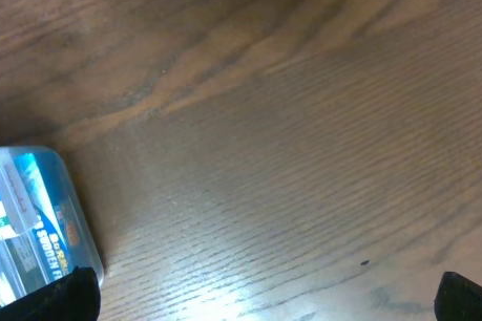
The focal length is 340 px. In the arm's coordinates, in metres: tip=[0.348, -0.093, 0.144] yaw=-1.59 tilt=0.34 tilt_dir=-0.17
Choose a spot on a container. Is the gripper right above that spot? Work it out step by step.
Container: at (12, 232)
Where the gripper would land: (256, 199)
Offset right in the picture ≈ -0.142 m
Offset up in the picture ≈ -0.009 m
Picture right, in the arm's axes = (cos(yaw), sin(yaw)) = (cos(-1.59), sin(-1.59)) = (-0.019, -1.000)
Picture up, in the arm's axes = (-sin(yaw), cos(yaw)) = (1.000, -0.019)
Move = offset right · picture right + offset up · picture up = -0.142 · (-0.019, -1.000) + (-0.009) · (1.000, -0.019) = (-0.006, 0.142) m
Goal = tip + move = (0.348, -0.093) + (-0.006, 0.142) = (0.342, 0.049) m
Length of the move = √((-0.006)² + 0.142²) = 0.142 m
Lined up (within 0.02 m)? 0.142 ≥ 0.02, so no
